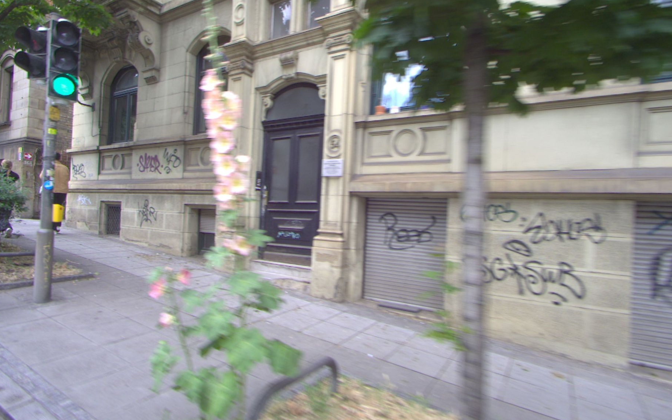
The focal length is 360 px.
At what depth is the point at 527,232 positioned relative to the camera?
4.16m

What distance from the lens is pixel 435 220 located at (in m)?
5.04

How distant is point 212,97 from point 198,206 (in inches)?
233

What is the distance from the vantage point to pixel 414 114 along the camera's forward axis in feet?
7.86

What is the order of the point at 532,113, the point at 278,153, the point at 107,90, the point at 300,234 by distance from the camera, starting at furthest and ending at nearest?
the point at 107,90
the point at 278,153
the point at 300,234
the point at 532,113

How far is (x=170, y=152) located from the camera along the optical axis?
767 centimetres

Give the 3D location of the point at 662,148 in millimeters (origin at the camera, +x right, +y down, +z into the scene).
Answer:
(3286, -598, 3699)

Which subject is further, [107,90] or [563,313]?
[107,90]

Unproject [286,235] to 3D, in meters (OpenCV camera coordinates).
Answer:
(-0.85, 0.42, 6.24)

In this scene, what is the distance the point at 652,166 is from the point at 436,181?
213 centimetres

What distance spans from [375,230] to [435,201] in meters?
0.98

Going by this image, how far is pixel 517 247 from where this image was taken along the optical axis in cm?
422

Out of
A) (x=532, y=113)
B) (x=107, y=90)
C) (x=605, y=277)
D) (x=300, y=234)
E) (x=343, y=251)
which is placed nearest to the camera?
(x=532, y=113)

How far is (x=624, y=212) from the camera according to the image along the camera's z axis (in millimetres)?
3751

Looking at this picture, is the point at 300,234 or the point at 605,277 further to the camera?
the point at 300,234

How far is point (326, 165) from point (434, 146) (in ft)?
5.09

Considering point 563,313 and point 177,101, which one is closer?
point 563,313

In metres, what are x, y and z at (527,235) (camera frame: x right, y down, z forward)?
(2.20, 0.28, 4.19)

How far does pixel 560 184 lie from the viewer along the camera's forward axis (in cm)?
396

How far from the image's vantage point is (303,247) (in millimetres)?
6089

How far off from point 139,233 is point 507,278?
7447 mm

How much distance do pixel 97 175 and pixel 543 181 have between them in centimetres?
979

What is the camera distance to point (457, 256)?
15.0ft
